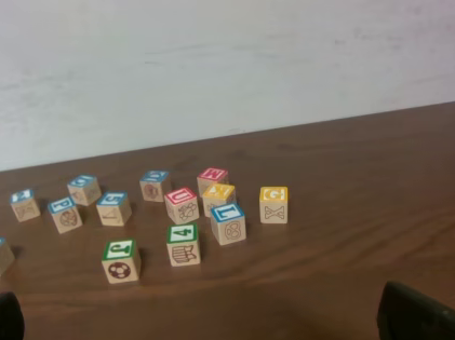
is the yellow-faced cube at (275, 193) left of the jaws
no
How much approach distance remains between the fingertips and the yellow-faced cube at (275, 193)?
Close to 28.3 centimeters.
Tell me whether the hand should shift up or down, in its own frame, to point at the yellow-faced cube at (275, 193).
The gripper should go down.
